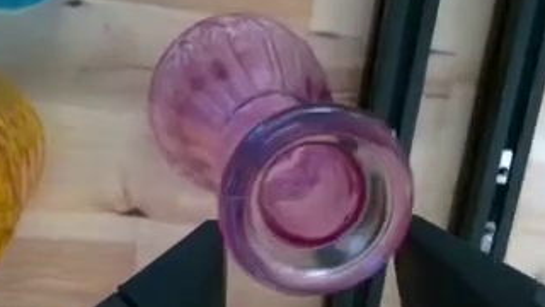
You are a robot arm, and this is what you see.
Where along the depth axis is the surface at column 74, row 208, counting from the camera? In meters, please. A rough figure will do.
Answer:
0.24 meters
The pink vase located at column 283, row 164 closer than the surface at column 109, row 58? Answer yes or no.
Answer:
Yes
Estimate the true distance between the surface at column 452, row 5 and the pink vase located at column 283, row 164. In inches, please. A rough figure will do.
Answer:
7 inches
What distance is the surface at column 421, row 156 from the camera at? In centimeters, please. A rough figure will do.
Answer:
26 centimeters
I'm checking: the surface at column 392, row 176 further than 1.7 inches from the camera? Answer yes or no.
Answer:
Yes
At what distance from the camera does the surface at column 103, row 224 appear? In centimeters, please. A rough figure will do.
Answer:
24 centimeters
